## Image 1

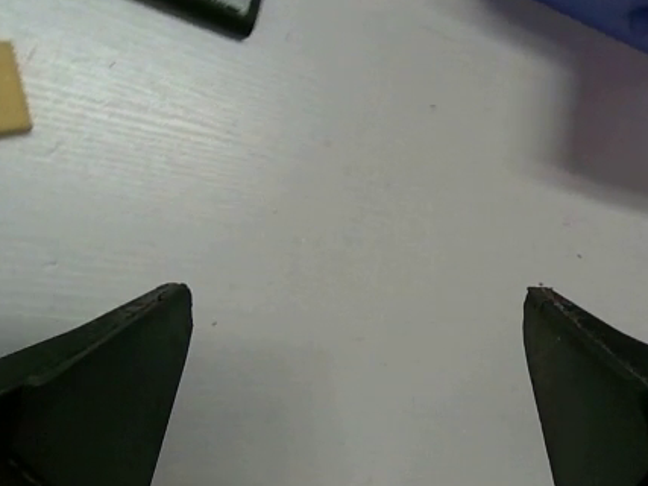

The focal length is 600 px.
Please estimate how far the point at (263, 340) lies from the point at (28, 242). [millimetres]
roughly 109 mm
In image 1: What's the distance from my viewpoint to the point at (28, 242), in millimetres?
roughly 243 mm
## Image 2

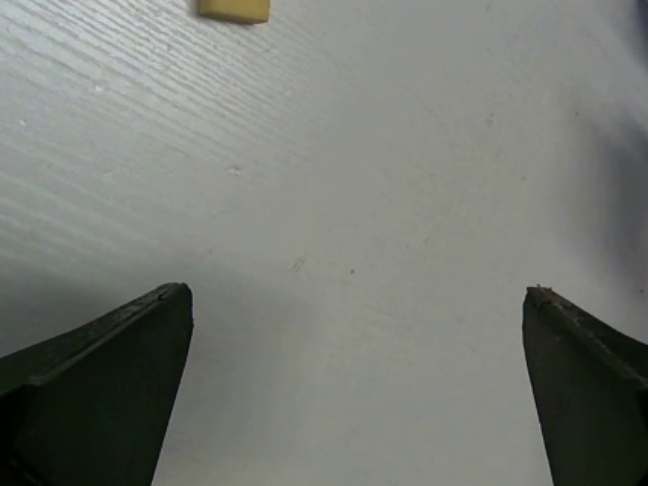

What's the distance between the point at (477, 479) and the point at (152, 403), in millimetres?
roughly 268 mm
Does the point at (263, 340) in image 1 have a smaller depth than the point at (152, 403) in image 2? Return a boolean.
false
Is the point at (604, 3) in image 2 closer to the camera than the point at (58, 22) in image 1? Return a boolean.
false
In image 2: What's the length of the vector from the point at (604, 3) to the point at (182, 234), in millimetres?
roughly 265 mm
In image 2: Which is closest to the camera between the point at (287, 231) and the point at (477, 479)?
the point at (287, 231)
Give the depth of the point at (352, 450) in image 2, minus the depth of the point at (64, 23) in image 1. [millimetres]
42 mm
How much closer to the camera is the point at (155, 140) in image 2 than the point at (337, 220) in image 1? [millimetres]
95 mm
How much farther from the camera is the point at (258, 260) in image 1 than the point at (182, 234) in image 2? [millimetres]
64 mm
